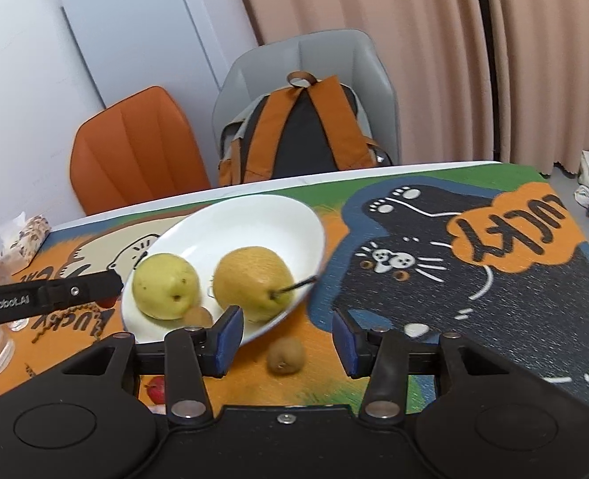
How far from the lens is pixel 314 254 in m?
0.27

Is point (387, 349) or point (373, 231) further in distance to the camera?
point (373, 231)

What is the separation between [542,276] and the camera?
0.716ft

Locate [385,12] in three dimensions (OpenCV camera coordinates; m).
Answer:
(0.377, -0.917, 1.067)

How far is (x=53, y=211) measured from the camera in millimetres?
868

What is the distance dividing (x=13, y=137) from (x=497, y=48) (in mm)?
1825

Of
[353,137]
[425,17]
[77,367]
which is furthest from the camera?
[425,17]

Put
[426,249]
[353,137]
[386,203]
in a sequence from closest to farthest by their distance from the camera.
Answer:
[426,249], [386,203], [353,137]

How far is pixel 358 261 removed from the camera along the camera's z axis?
0.30 metres

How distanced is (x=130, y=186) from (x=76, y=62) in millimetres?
565

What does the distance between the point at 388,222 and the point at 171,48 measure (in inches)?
37.85

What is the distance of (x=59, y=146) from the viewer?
2.915 ft

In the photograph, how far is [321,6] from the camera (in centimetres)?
111.8

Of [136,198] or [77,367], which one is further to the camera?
[136,198]

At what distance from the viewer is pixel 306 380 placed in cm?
22.3

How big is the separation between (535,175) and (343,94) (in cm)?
42.4

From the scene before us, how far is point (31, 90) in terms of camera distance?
0.75m

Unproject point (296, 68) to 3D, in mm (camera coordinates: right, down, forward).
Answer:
(7, -426, 748)

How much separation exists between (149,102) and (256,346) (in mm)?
989

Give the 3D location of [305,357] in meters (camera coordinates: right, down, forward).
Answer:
(0.008, 0.089, 0.238)

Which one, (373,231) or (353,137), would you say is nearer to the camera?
(373,231)

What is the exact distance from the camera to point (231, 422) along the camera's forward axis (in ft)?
0.18

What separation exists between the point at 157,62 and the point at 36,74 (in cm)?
45.3
